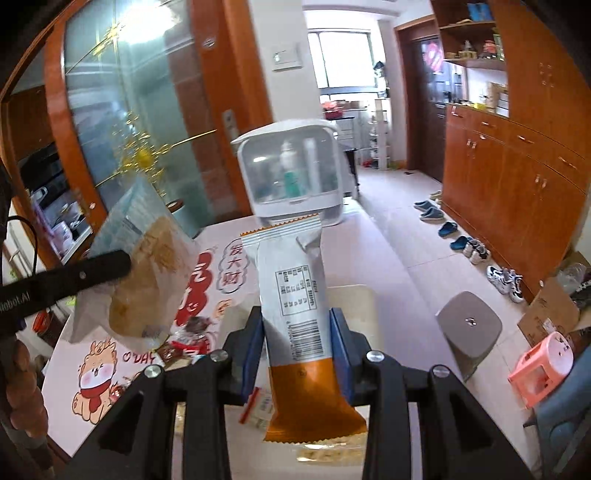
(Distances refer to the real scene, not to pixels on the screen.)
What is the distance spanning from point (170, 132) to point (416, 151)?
3.087m

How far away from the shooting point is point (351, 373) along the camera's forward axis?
0.232 ft

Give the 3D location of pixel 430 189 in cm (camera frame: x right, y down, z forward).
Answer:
(157.8, -75.6, 223.8)

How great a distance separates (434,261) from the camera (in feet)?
4.589

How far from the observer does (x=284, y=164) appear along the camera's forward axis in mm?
557

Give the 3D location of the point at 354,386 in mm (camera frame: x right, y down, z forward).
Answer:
(20, 45, 66)

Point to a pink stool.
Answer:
[543, 362]

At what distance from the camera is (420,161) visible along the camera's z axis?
2666 millimetres

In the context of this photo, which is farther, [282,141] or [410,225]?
[410,225]

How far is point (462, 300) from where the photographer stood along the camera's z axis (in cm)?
67.5

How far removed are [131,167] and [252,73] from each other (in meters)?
0.550

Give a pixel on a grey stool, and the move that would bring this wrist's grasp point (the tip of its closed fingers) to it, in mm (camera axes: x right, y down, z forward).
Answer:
(469, 321), offset (617, 204, 473)

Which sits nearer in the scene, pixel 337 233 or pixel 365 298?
pixel 365 298

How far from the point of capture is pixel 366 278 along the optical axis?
0.462 metres

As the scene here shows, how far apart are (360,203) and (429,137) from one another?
1462 mm

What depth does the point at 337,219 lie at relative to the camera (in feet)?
2.048

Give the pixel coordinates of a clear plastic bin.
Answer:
(355, 295)

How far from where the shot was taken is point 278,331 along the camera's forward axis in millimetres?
107

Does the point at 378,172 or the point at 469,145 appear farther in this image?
the point at 378,172

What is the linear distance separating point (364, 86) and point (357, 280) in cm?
336.6
